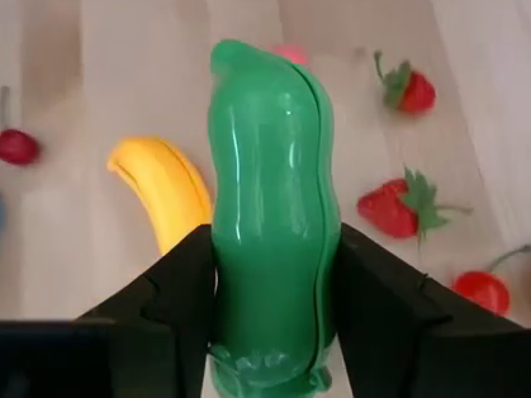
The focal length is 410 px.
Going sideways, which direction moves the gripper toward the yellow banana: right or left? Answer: left
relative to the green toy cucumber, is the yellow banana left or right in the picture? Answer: left
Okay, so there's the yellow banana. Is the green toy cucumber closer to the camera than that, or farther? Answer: closer
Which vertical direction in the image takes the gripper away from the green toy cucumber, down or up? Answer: down
